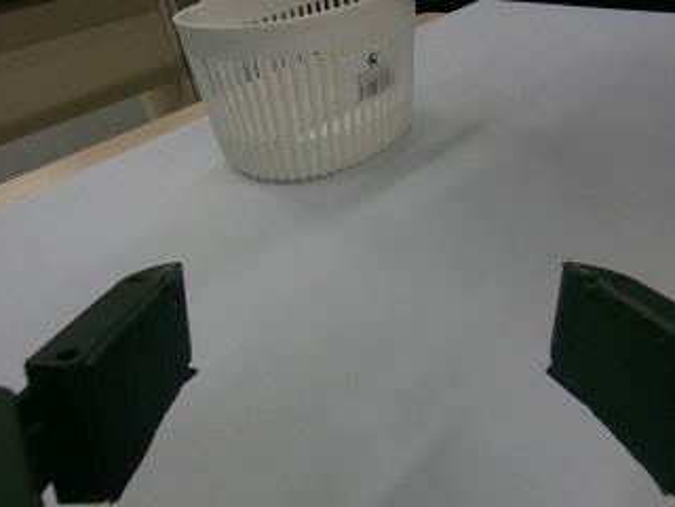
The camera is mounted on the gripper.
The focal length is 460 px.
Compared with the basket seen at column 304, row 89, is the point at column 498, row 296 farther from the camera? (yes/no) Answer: no
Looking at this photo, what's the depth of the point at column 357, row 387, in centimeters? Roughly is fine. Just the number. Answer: 19
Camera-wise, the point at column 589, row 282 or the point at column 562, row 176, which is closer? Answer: point at column 589, row 282
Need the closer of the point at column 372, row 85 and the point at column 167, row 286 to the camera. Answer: point at column 167, row 286
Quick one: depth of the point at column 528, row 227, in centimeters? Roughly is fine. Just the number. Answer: 26
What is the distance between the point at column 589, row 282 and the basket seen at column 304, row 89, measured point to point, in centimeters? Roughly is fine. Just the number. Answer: 23
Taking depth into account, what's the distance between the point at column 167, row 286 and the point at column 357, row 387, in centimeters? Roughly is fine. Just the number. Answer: 12
